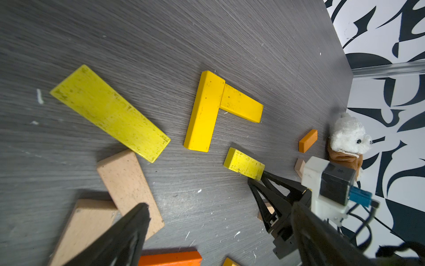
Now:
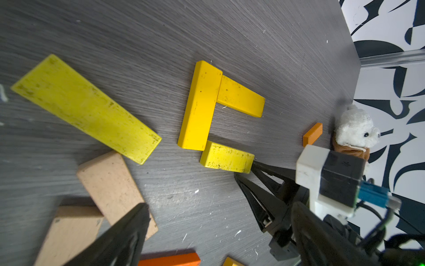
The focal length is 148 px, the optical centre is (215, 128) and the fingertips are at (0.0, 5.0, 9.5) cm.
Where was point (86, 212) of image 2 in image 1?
[102, 205]
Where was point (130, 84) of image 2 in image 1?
[144, 90]
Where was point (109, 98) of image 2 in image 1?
[127, 102]
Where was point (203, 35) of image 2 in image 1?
[209, 48]
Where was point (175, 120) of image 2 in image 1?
[182, 124]
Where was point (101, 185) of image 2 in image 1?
[117, 180]
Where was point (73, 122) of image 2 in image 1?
[97, 122]
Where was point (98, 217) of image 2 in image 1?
[113, 210]
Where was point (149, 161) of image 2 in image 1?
[158, 160]
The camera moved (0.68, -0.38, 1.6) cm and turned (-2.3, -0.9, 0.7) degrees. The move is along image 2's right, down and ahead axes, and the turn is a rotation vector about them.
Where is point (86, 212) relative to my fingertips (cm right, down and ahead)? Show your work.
Same point in image 1: (102, 205)
Lens distortion: small
With the camera's turn undone = (102, 205) rotated by (2.3, 0.9, -0.7) degrees = (109, 198)
Shift in x = 109 - 86 = 23 px
Pixels from centre = 109 - 215 = -106 px
Depth = (focal length * move right - pixels from centre * move ahead) / shift = (148 * 0.68 - (-106) * 1.6) / 23 = (100.64 - (-169.6)) / 23 = 270.24 / 23 = 11.7 cm
Right of the camera ≈ -10.2 cm
Down from the camera ≈ 6.2 cm
From the fingertips = (right, down, depth) - fingertips = (-10.2, 6.2, 11.7) - (0.0, 5.0, 9.5) = (-10.2, 1.2, 2.2) cm
Would closing now pinch that exact spot? no
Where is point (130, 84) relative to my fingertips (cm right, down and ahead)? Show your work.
Same point in image 1: (144, 90)
Lens distortion: small
With the camera's turn undone = (144, 90) rotated by (2.3, 0.9, -0.7) degrees = (146, 85)
Shift in x = 146 - 130 = 16 px
Pixels from centre = 146 - 215 = -69 px
Depth = (focal length * move right - pixels from centre * move ahead) / shift = (148 * 0.68 - (-69) * 1.6) / 16 = (100.64 - (-110.4)) / 16 = 211.04 / 16 = 13.2 cm
Right of the camera ≈ -7.6 cm
Down from the camera ≈ -3.7 cm
From the fingertips = (right, down, depth) - fingertips = (-7.6, -3.7, 13.2) - (0.0, 5.0, 9.5) = (-7.6, -8.7, 3.7) cm
Would closing now pinch that exact spot? no
